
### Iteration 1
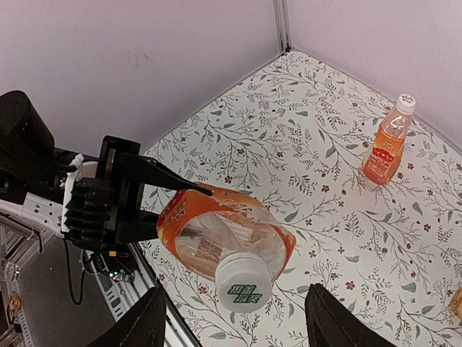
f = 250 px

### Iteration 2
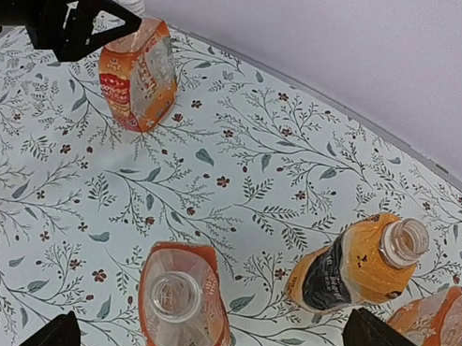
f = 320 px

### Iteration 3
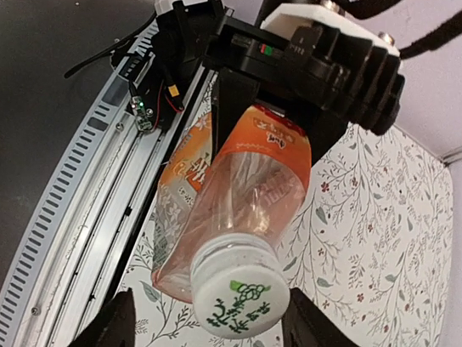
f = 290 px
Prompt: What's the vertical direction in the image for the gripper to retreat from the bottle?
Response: Down

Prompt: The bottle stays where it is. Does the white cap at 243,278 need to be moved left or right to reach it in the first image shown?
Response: Right

